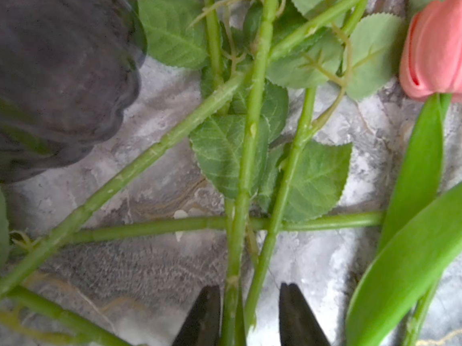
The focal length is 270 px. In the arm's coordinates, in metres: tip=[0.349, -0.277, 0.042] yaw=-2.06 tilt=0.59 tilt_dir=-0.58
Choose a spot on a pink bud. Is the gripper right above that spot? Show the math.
Pink bud: at (456, 44)
Going straight down, the gripper lands at: (246, 273)
Error right in the picture ≈ 0.078 m
Error up in the picture ≈ 0.085 m
Picture right, in the arm's axes = (cos(yaw), sin(yaw)) = (cos(-2.06), sin(-2.06)) = (-0.470, -0.883)
Picture up, in the arm's axes = (-sin(yaw), cos(yaw)) = (0.883, -0.470)
Move = error right · picture right + error up · picture up = 0.078 · (-0.470, -0.883) + 0.085 · (0.883, -0.470) = (0.038, -0.109) m
New position = tip + move = (0.349, -0.277) + (0.038, -0.109) = (0.387, -0.386) m
Length of the move = √(0.038² + (-0.109)²) = 0.115 m
Lined up (within 0.02 m)? 0.115 ≥ 0.02, so no
